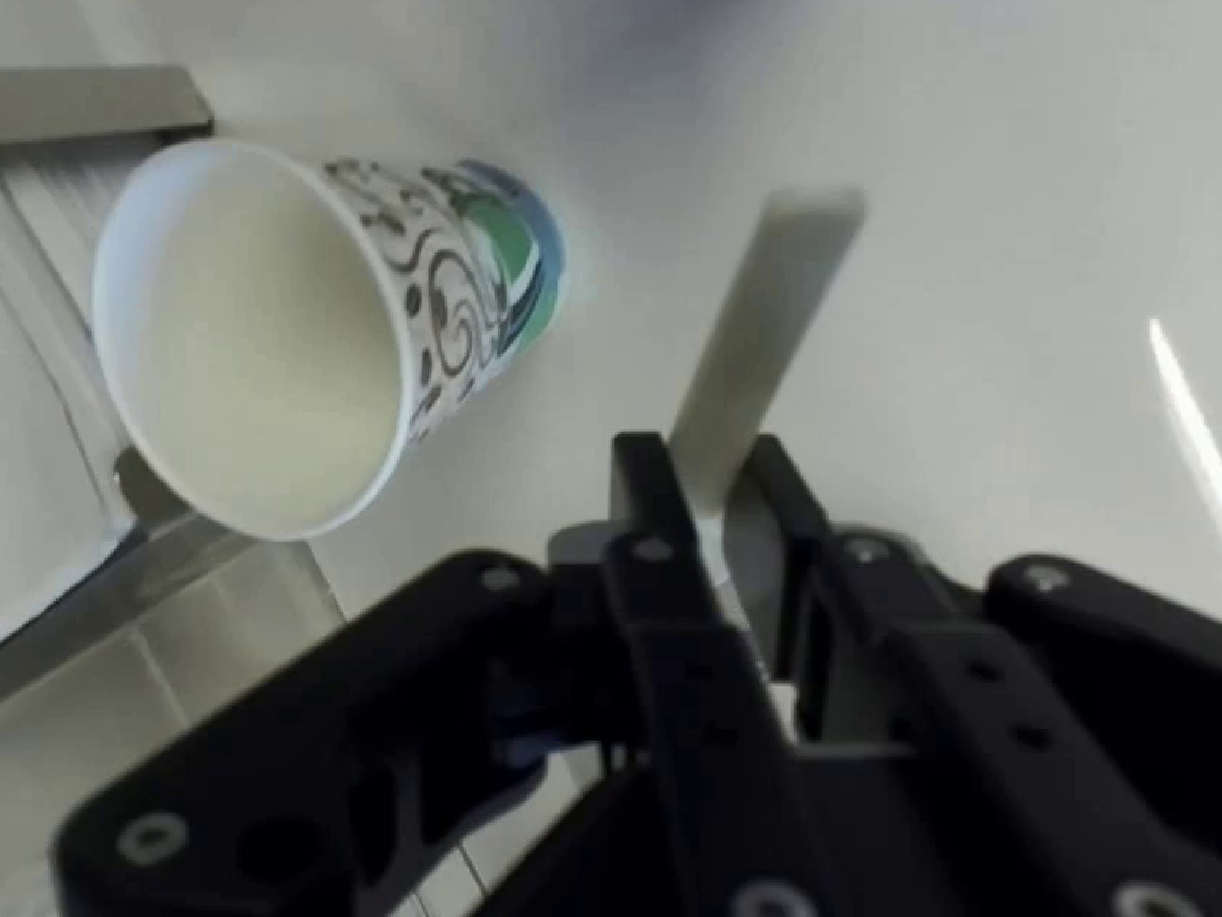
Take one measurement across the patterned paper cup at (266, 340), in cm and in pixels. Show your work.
Actual size ≈ 9.9 cm
Opposite edges: (93, 326), (508, 361)
Size in pixels = √((508 − 93)² + (361 − 326)²) = 416 px
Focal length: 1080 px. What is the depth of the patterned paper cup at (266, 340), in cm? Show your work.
Depth = focal length × actual size ÷ size in pixels = 1080 × 9.9 ÷ 416 = 25.7 cm
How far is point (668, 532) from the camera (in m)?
0.13
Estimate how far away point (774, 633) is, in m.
0.14
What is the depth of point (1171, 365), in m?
0.25
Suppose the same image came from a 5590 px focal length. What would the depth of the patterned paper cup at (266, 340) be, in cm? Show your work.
Depth = focal length × actual size ÷ size in pixels = 5590 × 9.9 ÷ 416 = 133.0 cm
